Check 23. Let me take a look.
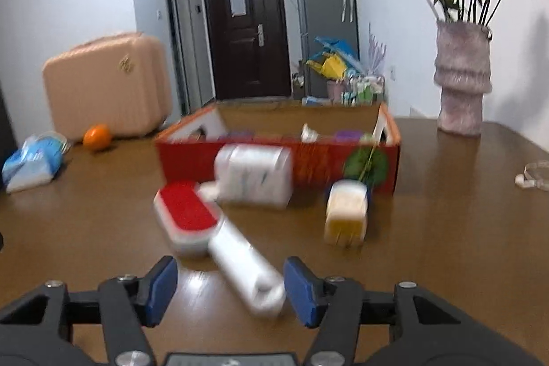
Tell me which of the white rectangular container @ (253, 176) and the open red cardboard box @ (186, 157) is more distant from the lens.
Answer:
the open red cardboard box
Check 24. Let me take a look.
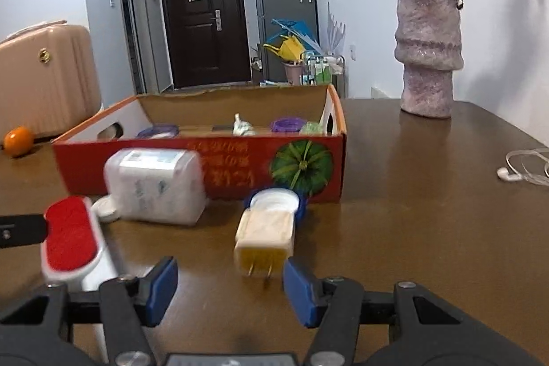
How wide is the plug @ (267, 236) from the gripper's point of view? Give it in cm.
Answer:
about 3.9 cm
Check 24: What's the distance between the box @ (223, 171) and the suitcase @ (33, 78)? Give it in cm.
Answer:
about 50.8 cm
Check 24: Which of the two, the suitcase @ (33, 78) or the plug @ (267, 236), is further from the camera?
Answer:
the suitcase
